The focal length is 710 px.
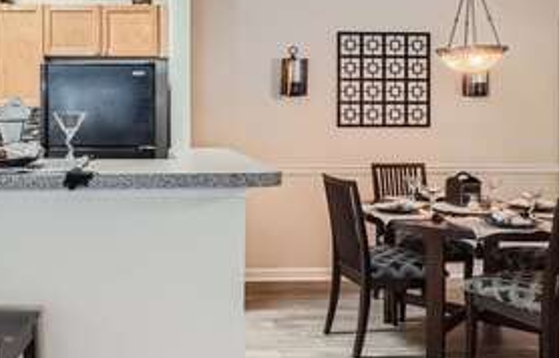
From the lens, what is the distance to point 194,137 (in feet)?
17.1

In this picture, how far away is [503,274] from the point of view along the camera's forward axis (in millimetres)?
3909

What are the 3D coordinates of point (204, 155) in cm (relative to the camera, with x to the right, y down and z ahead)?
(-27, -8, 251)

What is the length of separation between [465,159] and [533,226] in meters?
2.01

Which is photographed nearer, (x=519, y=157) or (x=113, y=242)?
(x=113, y=242)

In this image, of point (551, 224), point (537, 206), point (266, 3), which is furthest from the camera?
point (266, 3)

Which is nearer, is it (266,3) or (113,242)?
(113,242)

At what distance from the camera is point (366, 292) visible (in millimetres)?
3907

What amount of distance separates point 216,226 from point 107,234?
1.06 feet

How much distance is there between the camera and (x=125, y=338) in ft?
6.95

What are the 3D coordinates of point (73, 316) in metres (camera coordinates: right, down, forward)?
(-0.61, 0.41, 2.08)

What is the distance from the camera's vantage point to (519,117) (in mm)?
5807

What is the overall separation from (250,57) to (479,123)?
6.05 ft

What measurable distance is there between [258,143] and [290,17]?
0.99 meters

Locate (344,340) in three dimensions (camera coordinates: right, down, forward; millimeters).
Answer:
(337, 884, 4143)

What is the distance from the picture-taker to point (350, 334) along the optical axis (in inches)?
168

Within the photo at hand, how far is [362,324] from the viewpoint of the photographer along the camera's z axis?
3873 mm

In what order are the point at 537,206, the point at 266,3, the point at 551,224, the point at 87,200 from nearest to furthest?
1. the point at 87,200
2. the point at 551,224
3. the point at 537,206
4. the point at 266,3

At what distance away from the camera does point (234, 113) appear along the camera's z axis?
5.30 meters

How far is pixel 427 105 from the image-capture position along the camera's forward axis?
5.62 m

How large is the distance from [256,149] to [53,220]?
3.39 metres

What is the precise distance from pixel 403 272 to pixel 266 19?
2252 mm

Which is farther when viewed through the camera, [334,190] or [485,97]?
[485,97]
